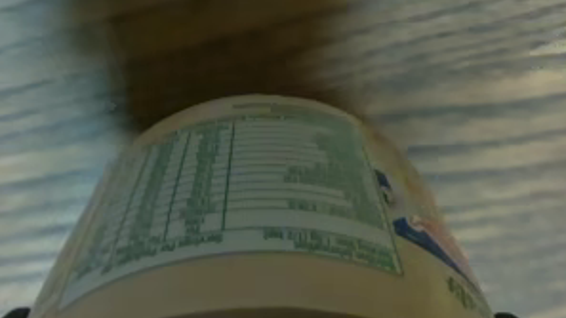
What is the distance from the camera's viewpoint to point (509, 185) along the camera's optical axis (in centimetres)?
15.0

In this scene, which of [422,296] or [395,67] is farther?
[395,67]

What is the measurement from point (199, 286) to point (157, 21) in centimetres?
6.8

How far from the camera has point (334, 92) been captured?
0.13m

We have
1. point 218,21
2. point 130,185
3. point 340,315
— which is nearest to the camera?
point 340,315

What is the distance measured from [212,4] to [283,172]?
0.05 meters

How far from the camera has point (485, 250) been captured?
6.29 inches

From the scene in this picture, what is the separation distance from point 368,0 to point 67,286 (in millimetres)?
79

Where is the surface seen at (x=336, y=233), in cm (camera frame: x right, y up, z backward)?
(0.7, -0.9, -7.6)

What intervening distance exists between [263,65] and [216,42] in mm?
11

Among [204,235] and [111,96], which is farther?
[111,96]

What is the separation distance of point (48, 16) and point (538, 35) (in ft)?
0.33

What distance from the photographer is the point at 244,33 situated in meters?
0.12

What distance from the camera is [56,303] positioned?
0.251ft

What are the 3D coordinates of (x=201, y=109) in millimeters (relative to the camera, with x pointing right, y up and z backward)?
(-15, 9, -110)

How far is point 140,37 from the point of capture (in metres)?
0.12

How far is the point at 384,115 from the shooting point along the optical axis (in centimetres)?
13.6

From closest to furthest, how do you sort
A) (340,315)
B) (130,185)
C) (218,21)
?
(340,315) → (130,185) → (218,21)

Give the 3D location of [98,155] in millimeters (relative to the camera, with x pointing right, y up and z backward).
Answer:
(-40, 1, -134)

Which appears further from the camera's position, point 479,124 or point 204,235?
point 479,124

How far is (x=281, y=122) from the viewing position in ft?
0.33

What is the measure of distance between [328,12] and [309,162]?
4.5cm

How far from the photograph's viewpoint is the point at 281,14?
0.12 meters
